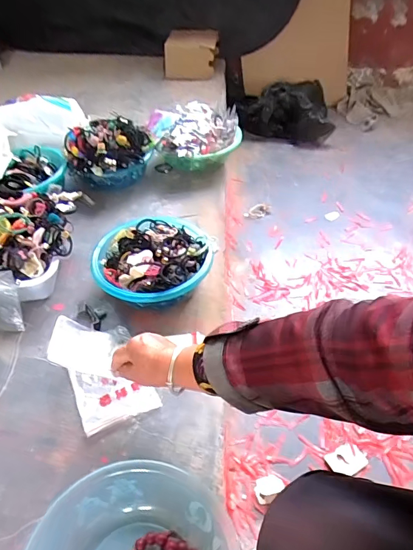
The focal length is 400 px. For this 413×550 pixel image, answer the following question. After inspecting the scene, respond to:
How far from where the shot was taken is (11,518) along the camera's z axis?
49.5 centimetres

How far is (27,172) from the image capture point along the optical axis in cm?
98.6

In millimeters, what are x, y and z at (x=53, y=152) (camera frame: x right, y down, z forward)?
(-401, -318, 1071)

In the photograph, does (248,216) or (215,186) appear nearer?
(215,186)

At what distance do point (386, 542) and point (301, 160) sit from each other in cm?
146.6

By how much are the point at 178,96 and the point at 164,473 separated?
1.424 metres

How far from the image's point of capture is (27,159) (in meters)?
1.034

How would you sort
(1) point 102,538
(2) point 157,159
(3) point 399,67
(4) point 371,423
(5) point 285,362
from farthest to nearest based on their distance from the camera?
(3) point 399,67 > (2) point 157,159 > (1) point 102,538 > (5) point 285,362 > (4) point 371,423

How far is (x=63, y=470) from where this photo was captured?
0.545 m

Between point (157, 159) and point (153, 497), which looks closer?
point (153, 497)

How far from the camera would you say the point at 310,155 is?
5.247 ft

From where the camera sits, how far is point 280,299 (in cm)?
102.9

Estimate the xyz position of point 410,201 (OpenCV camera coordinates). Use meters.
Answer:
(0.664, -0.238, 1.346)

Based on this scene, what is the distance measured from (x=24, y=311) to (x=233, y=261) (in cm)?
57.6

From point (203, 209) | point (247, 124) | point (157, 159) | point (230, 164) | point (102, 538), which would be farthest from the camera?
point (247, 124)

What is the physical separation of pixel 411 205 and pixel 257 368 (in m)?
1.162

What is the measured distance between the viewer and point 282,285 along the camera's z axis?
1.064 meters

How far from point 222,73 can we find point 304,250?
96.1 cm

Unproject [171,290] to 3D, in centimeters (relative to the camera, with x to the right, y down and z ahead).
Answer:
(-6.0, 2.8, 68.9)

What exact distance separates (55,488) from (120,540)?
0.390 ft

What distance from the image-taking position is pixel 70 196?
33.60 inches

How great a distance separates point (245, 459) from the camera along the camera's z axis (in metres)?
0.729

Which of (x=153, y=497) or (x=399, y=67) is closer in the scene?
(x=153, y=497)
